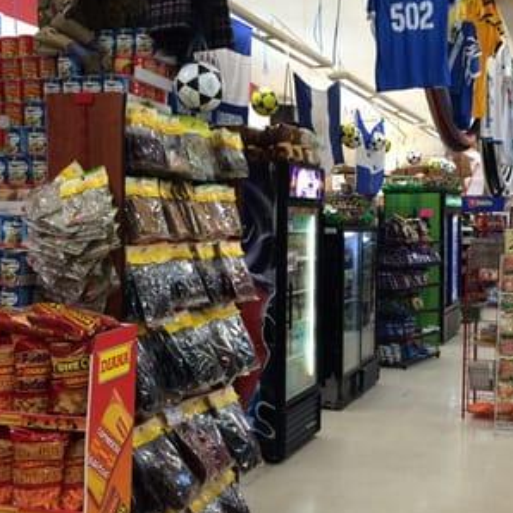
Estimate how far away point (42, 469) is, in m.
2.684
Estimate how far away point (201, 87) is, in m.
3.861
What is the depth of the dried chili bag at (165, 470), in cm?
319.5
